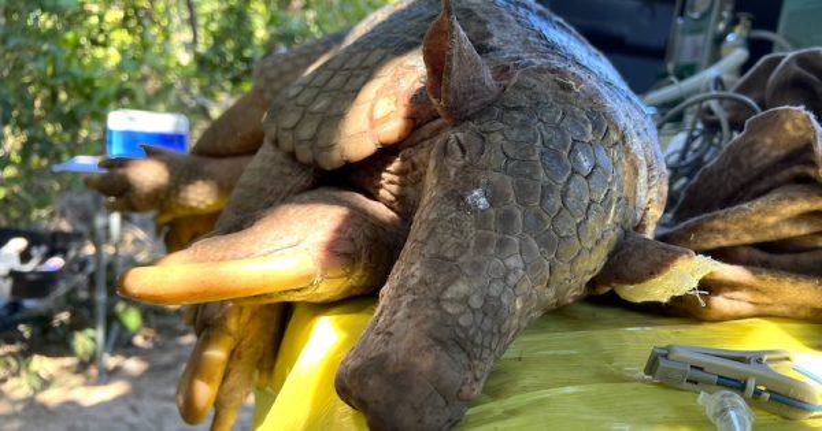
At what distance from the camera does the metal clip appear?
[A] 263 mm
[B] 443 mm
[B] 443 mm
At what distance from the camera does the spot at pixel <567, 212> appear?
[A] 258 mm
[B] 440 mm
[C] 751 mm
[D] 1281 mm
[B] 440 mm
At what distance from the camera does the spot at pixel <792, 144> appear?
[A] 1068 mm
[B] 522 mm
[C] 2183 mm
[B] 522 mm
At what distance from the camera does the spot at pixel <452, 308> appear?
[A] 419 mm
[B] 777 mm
[A] 419 mm
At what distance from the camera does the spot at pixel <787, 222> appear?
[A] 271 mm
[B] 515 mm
[B] 515 mm
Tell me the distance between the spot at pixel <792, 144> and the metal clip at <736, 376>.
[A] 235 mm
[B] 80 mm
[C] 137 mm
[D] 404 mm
[C] 137 mm
